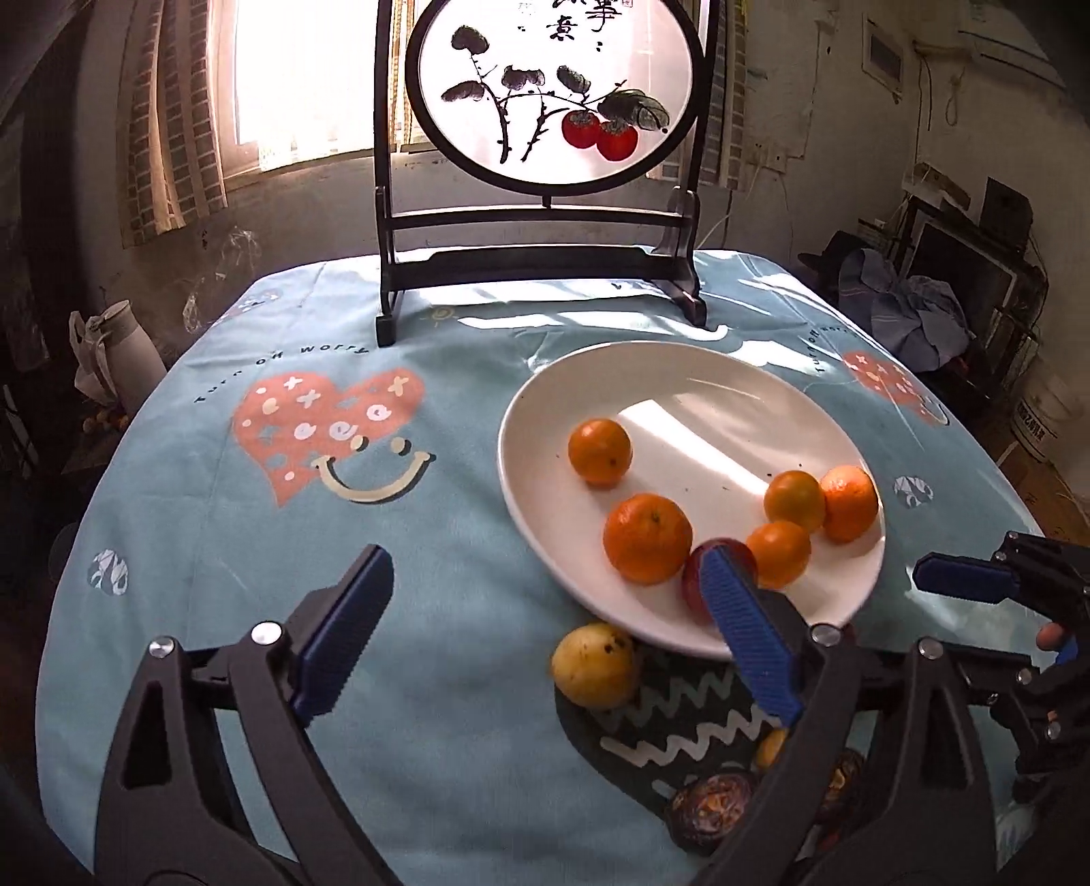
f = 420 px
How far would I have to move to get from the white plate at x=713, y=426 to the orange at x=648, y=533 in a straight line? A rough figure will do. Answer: Around 15cm, point to point.
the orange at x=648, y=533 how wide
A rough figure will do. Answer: Best guess: 4cm.
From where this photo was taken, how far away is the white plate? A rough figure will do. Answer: It's 30cm away.
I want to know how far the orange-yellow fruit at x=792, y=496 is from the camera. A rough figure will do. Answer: 21cm, roughly.
